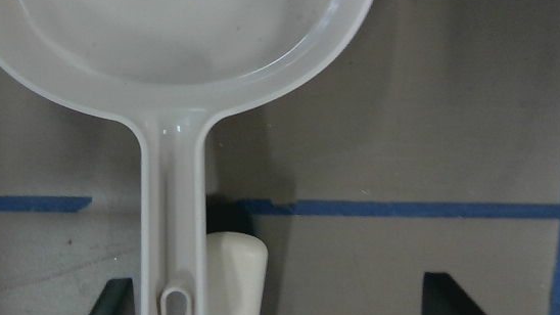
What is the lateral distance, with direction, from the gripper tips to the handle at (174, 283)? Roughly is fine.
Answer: 43 mm to the left
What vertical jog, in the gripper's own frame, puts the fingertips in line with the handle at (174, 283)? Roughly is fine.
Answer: 31 mm down
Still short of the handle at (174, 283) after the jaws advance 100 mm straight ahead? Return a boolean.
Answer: false
